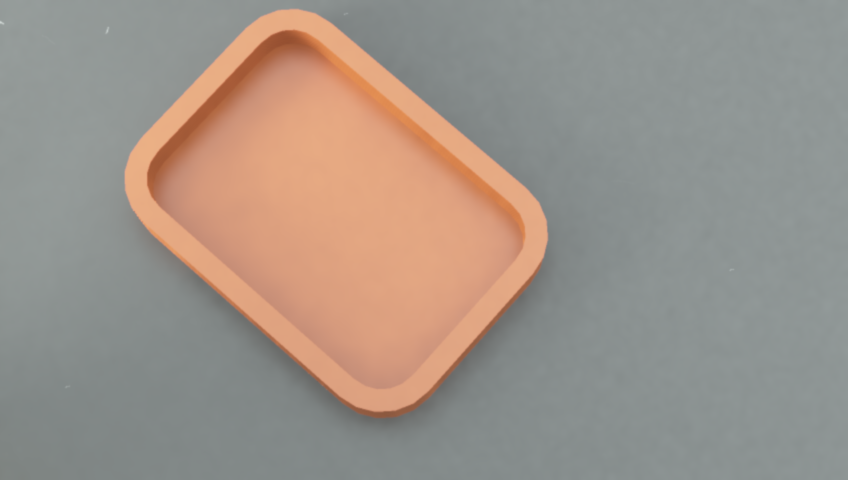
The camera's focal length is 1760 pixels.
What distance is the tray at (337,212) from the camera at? 570 mm
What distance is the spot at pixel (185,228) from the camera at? 569 mm
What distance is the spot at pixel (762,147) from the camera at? 577 mm
